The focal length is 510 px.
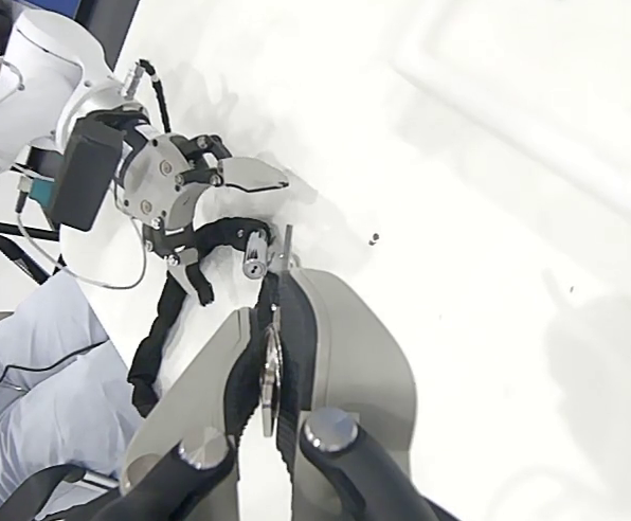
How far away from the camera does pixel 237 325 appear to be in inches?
4.67

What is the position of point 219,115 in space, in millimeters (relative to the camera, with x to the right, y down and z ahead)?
(-96, -139, 503)

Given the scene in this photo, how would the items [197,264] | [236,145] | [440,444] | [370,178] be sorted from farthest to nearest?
[236,145]
[197,264]
[370,178]
[440,444]

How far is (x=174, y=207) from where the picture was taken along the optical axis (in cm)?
40.8

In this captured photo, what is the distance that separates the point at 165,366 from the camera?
514 mm

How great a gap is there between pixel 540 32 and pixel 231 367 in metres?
0.263

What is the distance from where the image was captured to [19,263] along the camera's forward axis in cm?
99.1

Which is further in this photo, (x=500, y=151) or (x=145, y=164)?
(x=145, y=164)

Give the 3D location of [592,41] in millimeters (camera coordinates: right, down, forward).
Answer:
(137, -108, 264)

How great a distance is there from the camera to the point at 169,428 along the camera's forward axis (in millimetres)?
90

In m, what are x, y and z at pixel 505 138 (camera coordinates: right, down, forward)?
(0.101, -0.065, 0.284)

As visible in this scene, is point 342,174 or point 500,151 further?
point 342,174

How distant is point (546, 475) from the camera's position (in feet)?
0.912

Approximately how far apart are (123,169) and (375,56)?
214mm

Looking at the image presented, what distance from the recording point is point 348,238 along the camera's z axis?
0.388 metres

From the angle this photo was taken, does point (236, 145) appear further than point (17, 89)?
Yes

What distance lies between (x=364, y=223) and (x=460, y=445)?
16.7cm

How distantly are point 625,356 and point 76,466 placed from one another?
759 millimetres

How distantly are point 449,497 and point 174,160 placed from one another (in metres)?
0.311

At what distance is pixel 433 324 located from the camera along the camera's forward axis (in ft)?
1.098

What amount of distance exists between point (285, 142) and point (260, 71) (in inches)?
3.15

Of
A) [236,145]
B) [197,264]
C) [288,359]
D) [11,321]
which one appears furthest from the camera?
[11,321]

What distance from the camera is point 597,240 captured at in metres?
0.281
